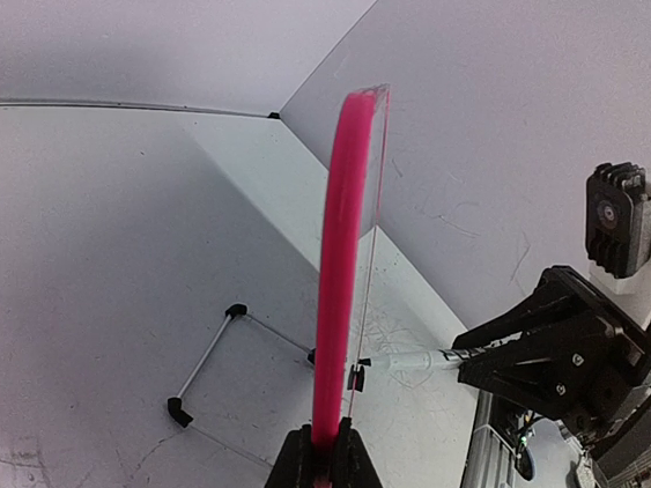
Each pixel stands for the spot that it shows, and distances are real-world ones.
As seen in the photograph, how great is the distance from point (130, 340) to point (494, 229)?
0.715 m

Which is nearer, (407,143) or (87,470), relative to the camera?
(87,470)

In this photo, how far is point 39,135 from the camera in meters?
0.365

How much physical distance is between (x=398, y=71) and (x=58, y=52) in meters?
0.671

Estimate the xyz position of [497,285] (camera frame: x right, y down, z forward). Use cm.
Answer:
(37.0, 8.8, 78.9)

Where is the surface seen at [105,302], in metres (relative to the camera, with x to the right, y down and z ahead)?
(-0.192, 0.051, 0.306)

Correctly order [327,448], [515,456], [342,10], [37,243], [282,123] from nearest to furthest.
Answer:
[327,448], [37,243], [515,456], [342,10], [282,123]

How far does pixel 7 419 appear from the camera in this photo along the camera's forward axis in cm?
18.5

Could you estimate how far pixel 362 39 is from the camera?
82.5 centimetres

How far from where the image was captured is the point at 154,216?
42.0 cm

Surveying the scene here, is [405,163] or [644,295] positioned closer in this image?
[644,295]

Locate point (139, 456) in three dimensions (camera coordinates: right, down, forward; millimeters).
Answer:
(-136, 155, 237)

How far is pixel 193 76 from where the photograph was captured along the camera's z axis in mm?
625

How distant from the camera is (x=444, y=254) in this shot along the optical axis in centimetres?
82.7

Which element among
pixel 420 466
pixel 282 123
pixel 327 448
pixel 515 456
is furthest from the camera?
pixel 282 123

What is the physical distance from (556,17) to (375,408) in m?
0.814

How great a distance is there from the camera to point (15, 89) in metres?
0.373

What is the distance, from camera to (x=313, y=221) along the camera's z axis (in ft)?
2.200

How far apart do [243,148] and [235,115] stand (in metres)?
0.149

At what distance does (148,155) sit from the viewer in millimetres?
483

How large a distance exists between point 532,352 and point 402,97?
0.742 m

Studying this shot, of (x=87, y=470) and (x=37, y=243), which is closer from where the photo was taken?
(x=87, y=470)

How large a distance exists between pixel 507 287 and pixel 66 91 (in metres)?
0.881
